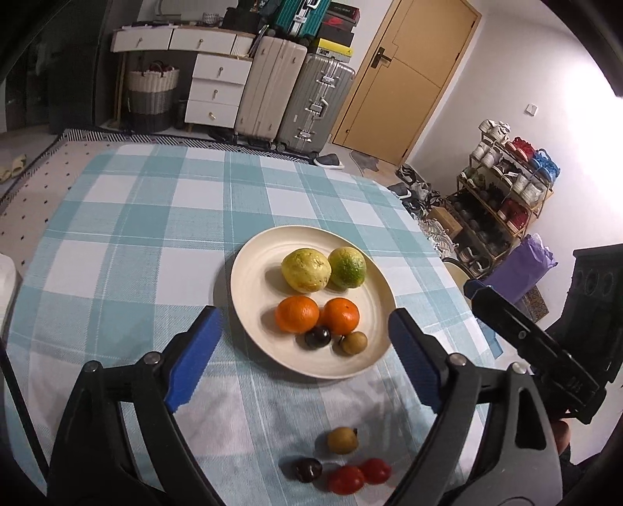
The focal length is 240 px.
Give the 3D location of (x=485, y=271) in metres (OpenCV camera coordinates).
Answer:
(1.446, 0.215, 1.514)

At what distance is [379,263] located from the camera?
0.428 m

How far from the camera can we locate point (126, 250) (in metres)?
0.256

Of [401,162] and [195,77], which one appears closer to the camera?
[195,77]

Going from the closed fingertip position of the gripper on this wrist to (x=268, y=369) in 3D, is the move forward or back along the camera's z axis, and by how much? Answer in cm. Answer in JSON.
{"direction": "forward", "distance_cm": 10.1}

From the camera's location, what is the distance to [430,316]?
1.239 ft

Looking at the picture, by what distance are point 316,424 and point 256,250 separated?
0.757 ft

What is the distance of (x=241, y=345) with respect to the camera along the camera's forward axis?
0.240m

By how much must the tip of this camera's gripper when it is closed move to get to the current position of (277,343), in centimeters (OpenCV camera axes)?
(-3.1, 7.8, 12.4)

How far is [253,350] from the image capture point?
0.793 ft

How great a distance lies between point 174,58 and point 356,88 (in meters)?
1.714

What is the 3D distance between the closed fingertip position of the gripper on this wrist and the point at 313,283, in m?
0.155

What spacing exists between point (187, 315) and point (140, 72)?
1.820 meters

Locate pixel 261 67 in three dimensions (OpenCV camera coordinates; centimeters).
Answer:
(-30.4, -123.5, 132.0)

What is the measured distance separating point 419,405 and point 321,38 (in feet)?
6.585

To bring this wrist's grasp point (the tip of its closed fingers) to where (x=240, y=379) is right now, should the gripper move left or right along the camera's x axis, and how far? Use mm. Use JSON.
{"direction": "left", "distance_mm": 67}

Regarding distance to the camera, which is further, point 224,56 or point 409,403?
point 224,56

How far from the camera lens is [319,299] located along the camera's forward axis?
31.8 cm

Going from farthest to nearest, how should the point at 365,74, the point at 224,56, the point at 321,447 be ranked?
the point at 365,74 > the point at 224,56 > the point at 321,447

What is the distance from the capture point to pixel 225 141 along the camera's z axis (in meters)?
1.633

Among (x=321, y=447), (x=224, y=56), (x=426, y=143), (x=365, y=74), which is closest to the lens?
(x=321, y=447)

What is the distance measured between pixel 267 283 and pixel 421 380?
0.251m

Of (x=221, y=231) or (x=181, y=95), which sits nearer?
(x=221, y=231)

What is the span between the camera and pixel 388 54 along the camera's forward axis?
5.606 ft

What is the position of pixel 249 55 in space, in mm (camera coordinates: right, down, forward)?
(-395, -1334, 1264)

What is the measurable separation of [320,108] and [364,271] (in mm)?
1687

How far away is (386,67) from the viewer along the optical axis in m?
1.812
